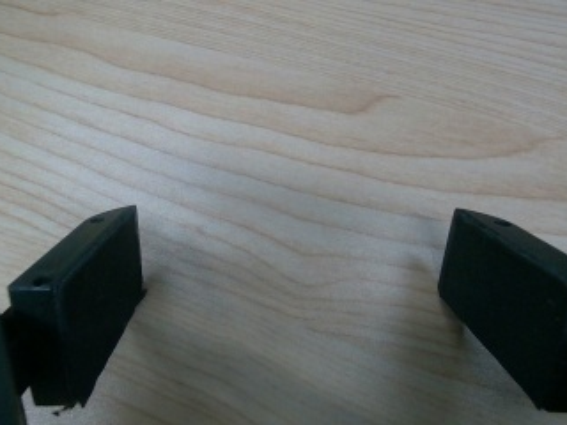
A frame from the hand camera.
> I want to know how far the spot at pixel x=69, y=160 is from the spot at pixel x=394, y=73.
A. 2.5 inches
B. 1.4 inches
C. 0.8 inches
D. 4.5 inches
D
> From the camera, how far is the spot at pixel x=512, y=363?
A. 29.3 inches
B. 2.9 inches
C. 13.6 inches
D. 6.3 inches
B
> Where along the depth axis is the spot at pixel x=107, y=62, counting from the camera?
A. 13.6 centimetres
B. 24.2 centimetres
A
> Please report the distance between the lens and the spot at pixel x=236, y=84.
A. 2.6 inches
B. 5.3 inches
B
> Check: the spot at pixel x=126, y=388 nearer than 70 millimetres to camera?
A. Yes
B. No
B
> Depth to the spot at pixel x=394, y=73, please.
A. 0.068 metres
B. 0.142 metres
B
